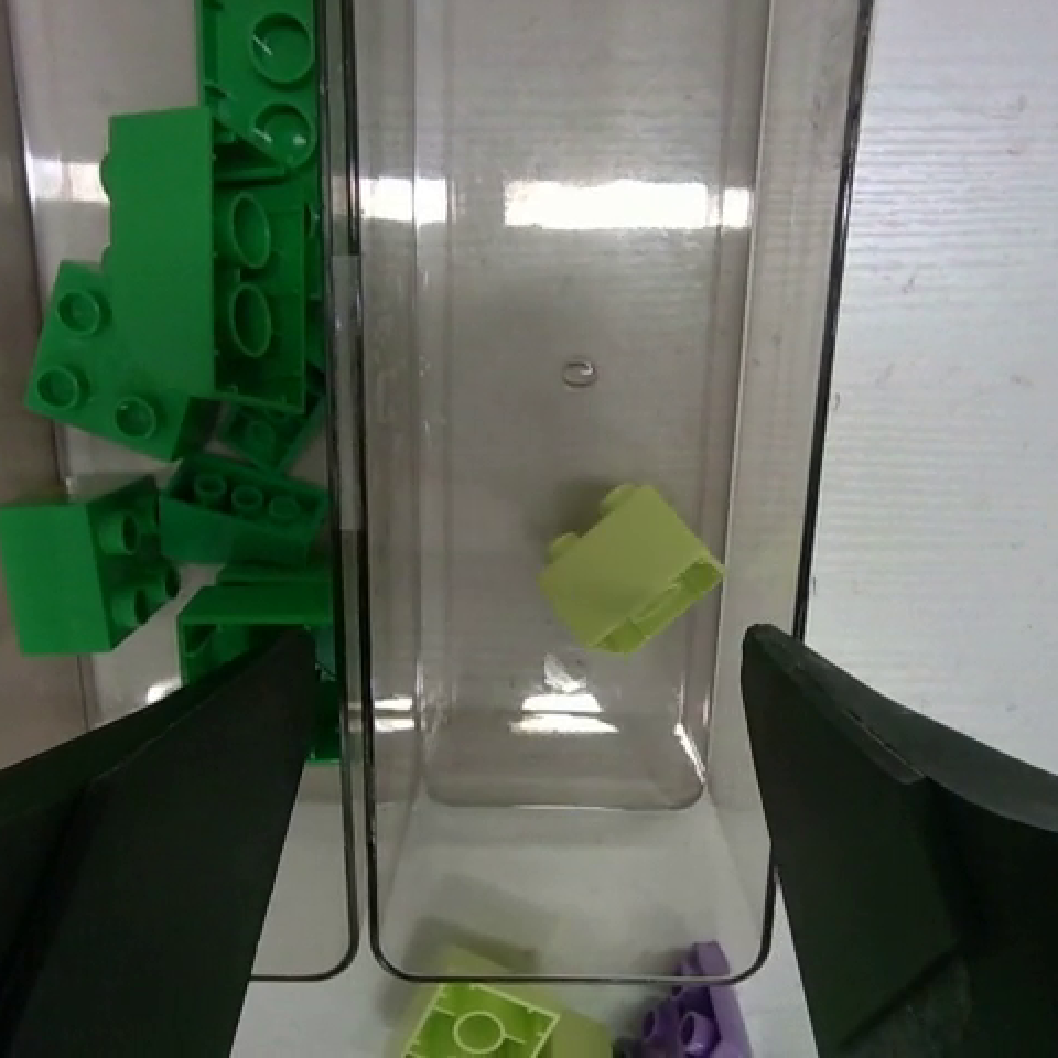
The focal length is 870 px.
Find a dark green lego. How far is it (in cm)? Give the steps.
Pixel: (91, 574)
Endpoints: (76, 499), (105, 648)
Size in pixels = √((105 − 76)² + (648 − 499)²) = 152 px
Real size ≈ 3.1 cm
Distance from the camera = focal length × real size / size in pixels = 870 × 3.1 / 152 = 17.7 cm
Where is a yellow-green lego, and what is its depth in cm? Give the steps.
Pixel: (624, 578)
Endpoints: (567, 624), (683, 522)
Size in pixels = √((683 − 567)² + (624 − 522)²) = 154 px
Real size ≈ 3.3 cm
Distance from the camera = focal length × real size / size in pixels = 870 × 3.3 / 154 = 18.6 cm
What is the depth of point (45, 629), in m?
0.175
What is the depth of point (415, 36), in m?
0.179
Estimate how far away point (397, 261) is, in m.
0.189
